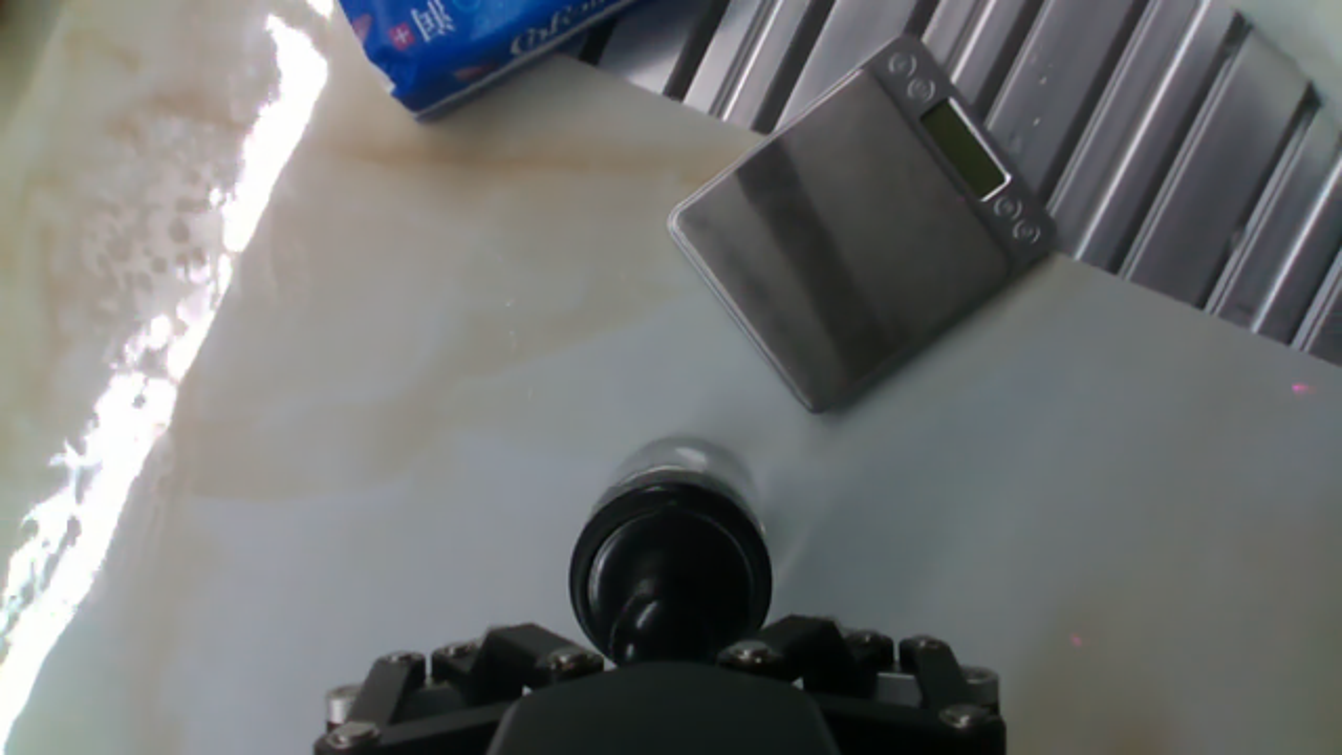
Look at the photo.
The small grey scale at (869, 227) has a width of 12.5 cm.
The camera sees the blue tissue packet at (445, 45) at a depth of 36.2 cm.
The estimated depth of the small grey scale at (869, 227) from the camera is 38.7 cm.
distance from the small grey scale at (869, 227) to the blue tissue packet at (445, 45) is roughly 18.1 cm
